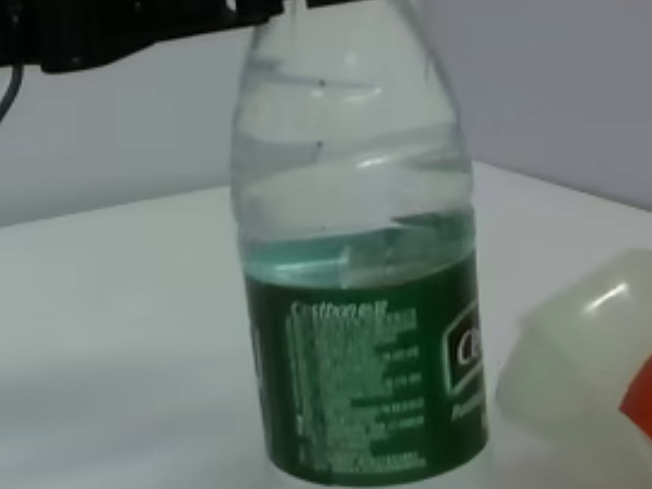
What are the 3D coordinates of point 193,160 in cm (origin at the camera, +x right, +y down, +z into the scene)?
(-7.5, -4.8, 82.6)

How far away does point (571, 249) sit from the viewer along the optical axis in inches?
26.01

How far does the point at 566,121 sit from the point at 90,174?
0.256m

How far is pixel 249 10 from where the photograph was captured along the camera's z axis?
348 millimetres

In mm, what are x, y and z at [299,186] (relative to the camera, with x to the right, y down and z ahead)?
(-6, -14, 355)

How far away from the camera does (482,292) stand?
612 millimetres

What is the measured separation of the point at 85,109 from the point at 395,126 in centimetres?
46.4

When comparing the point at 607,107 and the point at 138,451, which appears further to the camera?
the point at 607,107

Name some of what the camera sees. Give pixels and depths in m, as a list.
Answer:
- bottle [357, 326]: 0.357 m

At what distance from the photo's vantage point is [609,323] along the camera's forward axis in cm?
44.8

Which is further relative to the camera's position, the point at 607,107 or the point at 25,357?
the point at 607,107

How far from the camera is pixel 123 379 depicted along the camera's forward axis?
1.762ft

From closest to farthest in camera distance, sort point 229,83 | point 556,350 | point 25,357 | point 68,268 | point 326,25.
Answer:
1. point 326,25
2. point 556,350
3. point 25,357
4. point 68,268
5. point 229,83

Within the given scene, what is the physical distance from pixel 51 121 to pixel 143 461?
35.7cm

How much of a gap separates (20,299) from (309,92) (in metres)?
0.319

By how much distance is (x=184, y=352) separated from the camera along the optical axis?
1.846 feet

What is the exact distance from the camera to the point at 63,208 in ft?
2.625

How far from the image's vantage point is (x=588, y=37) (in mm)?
738
